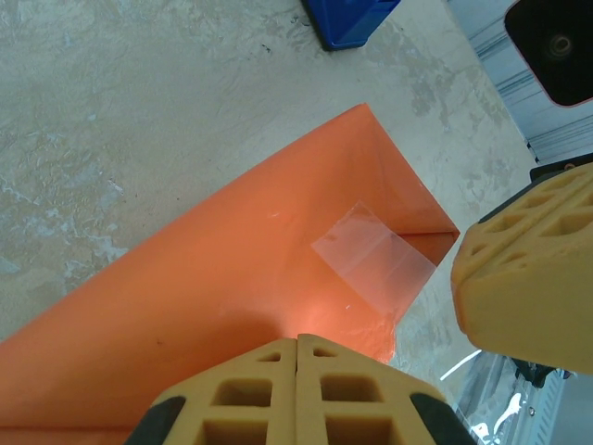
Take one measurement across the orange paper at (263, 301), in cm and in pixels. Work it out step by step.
Real span ≈ 13.1 cm
Edge pixels: (74, 428), (428, 192)
Span in the image = √((428 − 74)² + (428 − 192)²) = 425 px
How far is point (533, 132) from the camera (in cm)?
63.9
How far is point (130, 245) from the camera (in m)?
0.223
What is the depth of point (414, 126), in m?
0.414
